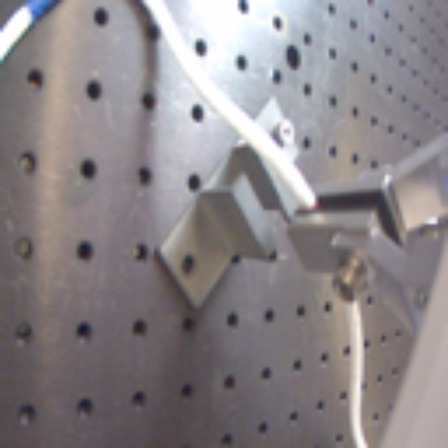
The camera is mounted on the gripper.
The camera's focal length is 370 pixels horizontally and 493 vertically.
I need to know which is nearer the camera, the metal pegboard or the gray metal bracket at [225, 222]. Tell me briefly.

That would be the metal pegboard.

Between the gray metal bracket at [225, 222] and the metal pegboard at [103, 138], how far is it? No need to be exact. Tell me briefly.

Approximately 59 millimeters.

